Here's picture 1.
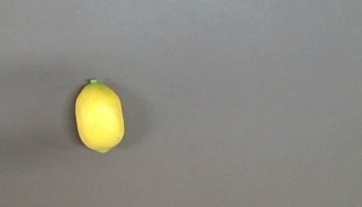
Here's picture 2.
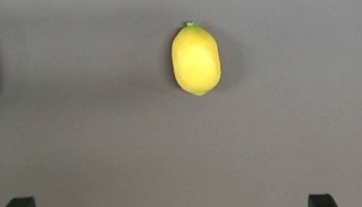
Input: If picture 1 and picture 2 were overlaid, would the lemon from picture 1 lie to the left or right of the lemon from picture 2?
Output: left
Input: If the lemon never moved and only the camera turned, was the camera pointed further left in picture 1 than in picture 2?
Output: no
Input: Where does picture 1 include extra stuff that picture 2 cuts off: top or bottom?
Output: top
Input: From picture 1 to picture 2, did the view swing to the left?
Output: yes
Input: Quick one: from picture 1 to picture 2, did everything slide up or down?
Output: up
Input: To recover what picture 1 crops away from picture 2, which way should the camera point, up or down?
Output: down
